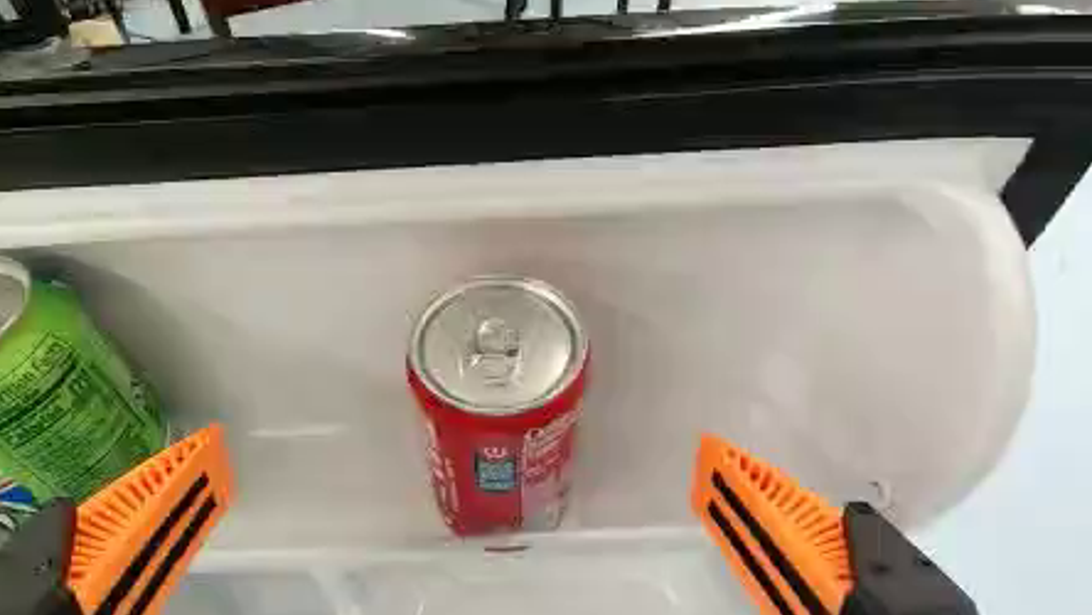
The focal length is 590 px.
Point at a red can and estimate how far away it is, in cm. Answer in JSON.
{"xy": [498, 357], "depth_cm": 17.5}
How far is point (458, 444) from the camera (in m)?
0.177
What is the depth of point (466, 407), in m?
0.164
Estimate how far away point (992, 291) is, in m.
0.154
